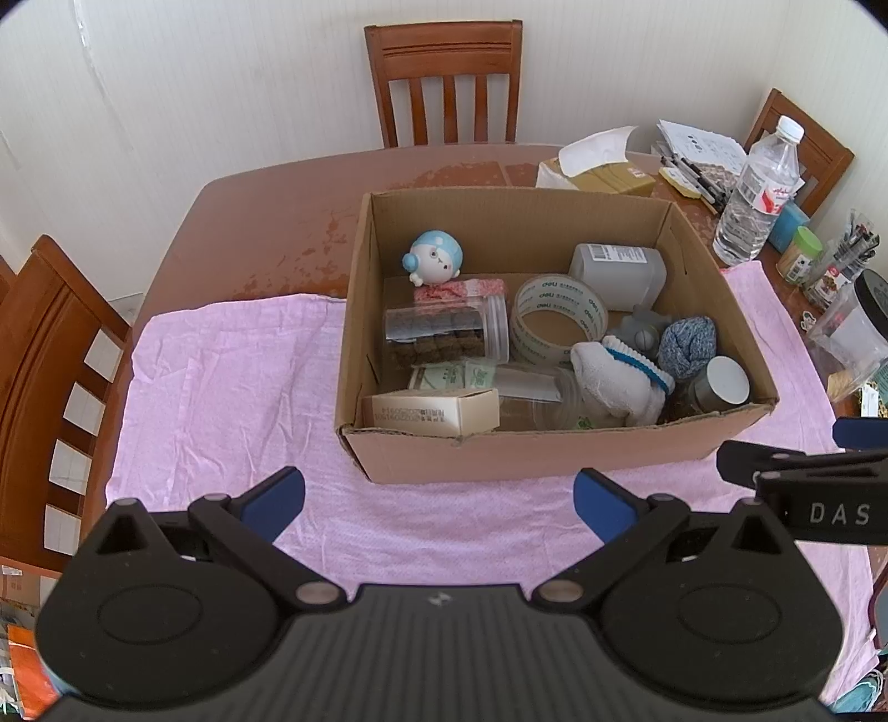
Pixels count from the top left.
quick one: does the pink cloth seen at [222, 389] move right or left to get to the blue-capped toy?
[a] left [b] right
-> [b]
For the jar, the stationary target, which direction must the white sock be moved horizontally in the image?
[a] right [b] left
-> [b]
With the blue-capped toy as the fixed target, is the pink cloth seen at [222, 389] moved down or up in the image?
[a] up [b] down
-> [a]
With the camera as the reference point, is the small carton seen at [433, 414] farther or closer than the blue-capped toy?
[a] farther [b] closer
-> [b]
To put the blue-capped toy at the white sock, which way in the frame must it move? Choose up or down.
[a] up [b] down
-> [b]
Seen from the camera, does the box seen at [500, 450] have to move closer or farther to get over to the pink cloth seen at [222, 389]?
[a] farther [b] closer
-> [a]
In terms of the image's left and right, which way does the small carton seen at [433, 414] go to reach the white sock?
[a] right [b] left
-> [a]
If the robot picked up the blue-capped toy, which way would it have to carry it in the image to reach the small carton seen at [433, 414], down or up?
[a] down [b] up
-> [a]
